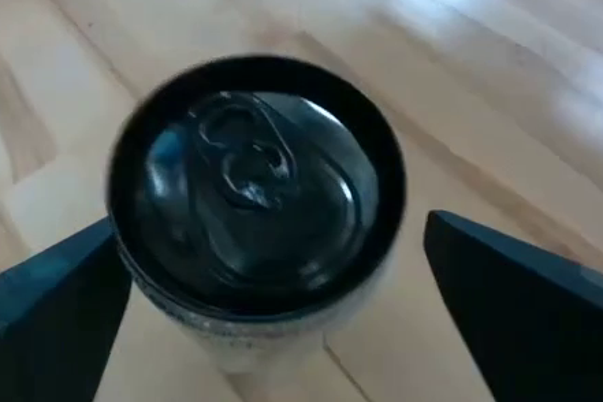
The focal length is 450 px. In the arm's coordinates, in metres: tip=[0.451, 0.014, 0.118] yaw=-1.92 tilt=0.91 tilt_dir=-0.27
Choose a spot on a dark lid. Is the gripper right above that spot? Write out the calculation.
Dark lid: at (257, 190)
Going straight down, the gripper lands at: (293, 235)
Gap right in the picture ≈ -0.006 m
Gap up in the picture ≈ -0.006 m (as if seen from straight overhead; perspective puts the point's pixel above the landing spot)
Picture right, in the arm's axes = (cos(yaw), sin(yaw)) = (cos(-1.92), sin(-1.92)) = (-0.342, -0.940)
Picture up, in the arm's axes = (-sin(yaw), cos(yaw)) = (0.940, -0.342)
Move = gap right × picture right + gap up × picture up = -0.006 × (-0.342, -0.940) + (-0.006) × (0.940, -0.342) = (-0.004, 0.008) m
New position = tip + move = (0.451, 0.014) + (-0.004, 0.008) = (0.447, 0.022) m
Distance to move = √((-0.004)² + 0.008²) = 0.009 m
Lined up (within 0.02 m)? 0.009 < 0.02, so yes
